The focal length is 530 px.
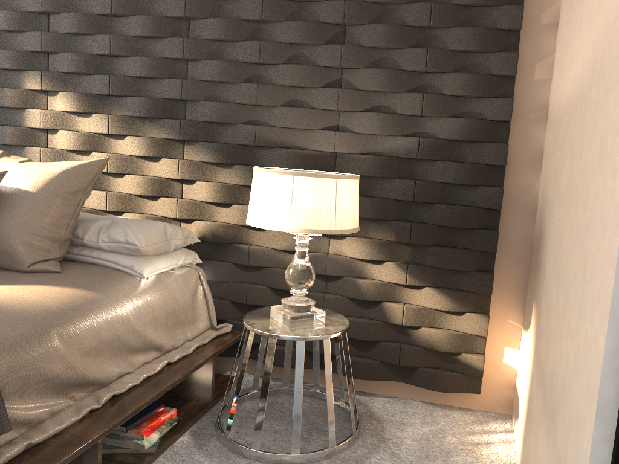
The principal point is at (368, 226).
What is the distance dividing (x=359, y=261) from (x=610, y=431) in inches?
64.3

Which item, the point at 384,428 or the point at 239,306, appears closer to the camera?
the point at 384,428

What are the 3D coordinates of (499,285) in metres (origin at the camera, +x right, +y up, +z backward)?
(0.63, -0.28, -2.54)

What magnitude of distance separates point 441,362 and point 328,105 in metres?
1.34

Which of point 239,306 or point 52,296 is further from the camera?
point 239,306

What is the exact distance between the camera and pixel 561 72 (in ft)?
6.89

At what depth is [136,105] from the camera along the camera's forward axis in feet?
8.84

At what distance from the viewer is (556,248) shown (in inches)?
69.6

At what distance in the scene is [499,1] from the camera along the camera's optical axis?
234cm

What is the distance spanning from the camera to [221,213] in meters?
2.70

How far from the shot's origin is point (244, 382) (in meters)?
2.71

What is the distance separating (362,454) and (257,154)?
147 centimetres

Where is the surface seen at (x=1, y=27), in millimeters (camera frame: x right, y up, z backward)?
(-1924, 1047, -2793)

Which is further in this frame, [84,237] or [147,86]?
[147,86]

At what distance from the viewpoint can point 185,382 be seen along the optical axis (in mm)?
2407

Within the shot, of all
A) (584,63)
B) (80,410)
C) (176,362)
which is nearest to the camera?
(584,63)

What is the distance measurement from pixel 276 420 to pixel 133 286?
84 centimetres

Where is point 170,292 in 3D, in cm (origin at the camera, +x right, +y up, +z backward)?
(-86, -29, -232)

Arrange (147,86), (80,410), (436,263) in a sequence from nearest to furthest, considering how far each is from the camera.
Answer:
1. (80,410)
2. (436,263)
3. (147,86)

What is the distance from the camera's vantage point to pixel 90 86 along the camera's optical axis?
9.05 ft

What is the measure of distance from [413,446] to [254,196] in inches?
48.1

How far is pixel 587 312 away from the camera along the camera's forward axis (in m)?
1.23

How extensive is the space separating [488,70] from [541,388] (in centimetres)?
138
